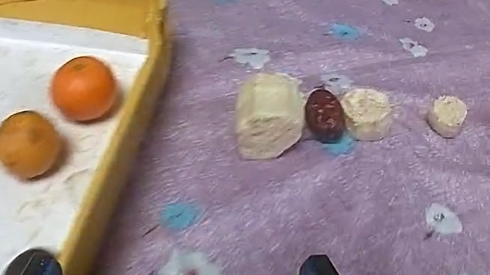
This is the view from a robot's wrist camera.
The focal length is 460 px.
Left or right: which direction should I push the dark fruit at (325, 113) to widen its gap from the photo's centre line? Right
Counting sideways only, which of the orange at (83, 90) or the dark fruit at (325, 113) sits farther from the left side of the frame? The dark fruit
